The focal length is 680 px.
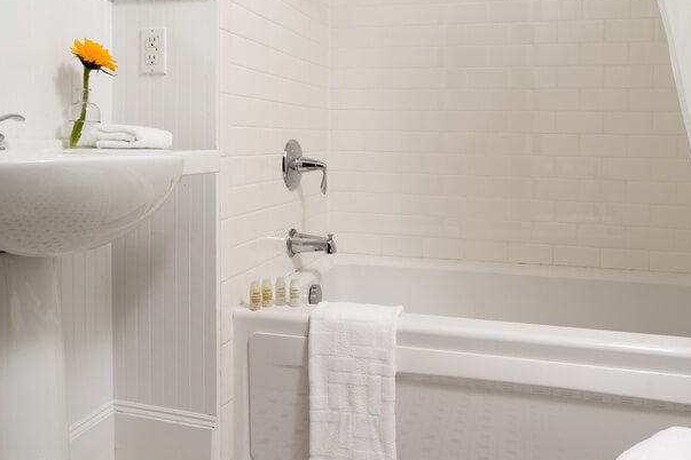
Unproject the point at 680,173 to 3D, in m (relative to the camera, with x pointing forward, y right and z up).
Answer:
(2.64, 1.31, 0.22)

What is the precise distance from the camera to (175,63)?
2.06m

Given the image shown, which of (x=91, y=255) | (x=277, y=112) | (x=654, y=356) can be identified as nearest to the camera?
(x=654, y=356)

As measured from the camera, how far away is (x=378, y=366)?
1.89 metres

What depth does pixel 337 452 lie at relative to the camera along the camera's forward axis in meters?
1.94

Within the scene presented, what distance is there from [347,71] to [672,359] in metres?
1.87

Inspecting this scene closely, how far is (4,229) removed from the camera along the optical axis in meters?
1.15

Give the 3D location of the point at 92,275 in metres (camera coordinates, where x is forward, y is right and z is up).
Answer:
(2.08, -0.76, -0.14)

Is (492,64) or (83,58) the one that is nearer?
(83,58)

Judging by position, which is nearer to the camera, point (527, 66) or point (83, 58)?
point (83, 58)

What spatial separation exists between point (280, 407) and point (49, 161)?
118 centimetres

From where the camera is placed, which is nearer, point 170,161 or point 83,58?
point 170,161

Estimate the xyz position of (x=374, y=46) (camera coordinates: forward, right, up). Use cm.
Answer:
(298, 12, 80)

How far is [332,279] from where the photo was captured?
2.85 metres

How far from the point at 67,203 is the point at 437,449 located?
1221 mm

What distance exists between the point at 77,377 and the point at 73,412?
10 centimetres

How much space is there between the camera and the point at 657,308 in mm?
2560

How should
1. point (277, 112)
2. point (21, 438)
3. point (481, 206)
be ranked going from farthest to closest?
point (481, 206)
point (277, 112)
point (21, 438)

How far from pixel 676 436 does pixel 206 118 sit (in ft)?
4.86

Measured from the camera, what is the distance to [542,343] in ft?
5.82

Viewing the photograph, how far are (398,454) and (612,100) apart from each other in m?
1.65

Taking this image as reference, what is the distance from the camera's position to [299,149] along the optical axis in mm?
2635

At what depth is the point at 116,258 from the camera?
2152 mm
